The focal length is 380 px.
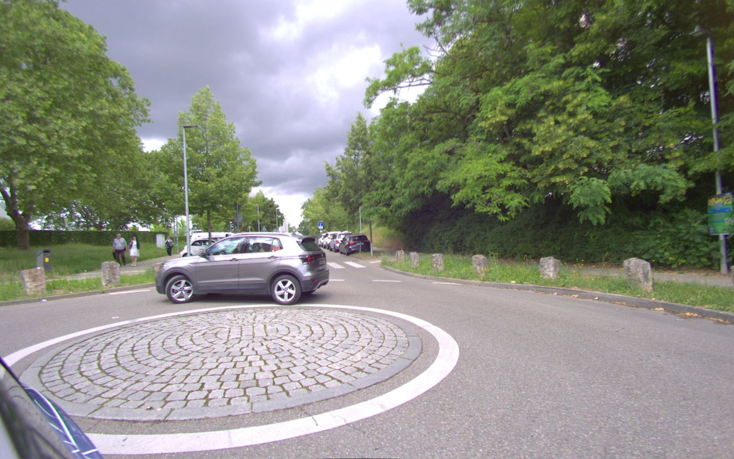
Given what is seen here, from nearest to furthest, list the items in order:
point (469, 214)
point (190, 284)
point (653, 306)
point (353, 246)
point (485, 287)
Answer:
point (653, 306) < point (190, 284) < point (485, 287) < point (469, 214) < point (353, 246)

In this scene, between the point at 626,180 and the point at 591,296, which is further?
the point at 626,180

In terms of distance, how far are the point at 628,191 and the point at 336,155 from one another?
1596 cm

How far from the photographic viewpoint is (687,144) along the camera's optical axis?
1011 cm

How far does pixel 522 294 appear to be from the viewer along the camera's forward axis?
867 cm

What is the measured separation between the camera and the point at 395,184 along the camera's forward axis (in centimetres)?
2255

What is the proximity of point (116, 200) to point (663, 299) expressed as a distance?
4064 centimetres

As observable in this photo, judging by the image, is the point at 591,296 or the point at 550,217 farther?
the point at 550,217

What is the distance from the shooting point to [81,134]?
1667 cm

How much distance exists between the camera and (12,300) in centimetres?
901

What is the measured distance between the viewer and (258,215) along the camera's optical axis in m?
37.4

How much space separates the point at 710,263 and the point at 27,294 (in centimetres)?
1725

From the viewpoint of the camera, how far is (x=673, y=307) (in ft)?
22.4

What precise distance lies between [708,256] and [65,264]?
1004 inches

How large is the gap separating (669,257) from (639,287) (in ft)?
11.9

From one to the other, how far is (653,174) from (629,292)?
10.9 feet

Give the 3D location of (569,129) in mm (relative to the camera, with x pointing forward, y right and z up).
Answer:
(10717, 5848, 2704)

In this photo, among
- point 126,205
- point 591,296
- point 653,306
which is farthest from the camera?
point 126,205

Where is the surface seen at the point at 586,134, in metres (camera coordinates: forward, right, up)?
(10.02, 5.91, 2.39)

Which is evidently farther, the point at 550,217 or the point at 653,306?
the point at 550,217

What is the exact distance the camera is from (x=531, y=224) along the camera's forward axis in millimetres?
15899

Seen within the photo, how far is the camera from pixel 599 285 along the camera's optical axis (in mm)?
8663

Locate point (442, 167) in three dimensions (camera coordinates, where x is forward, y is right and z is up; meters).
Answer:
(18.06, 3.86, 2.79)
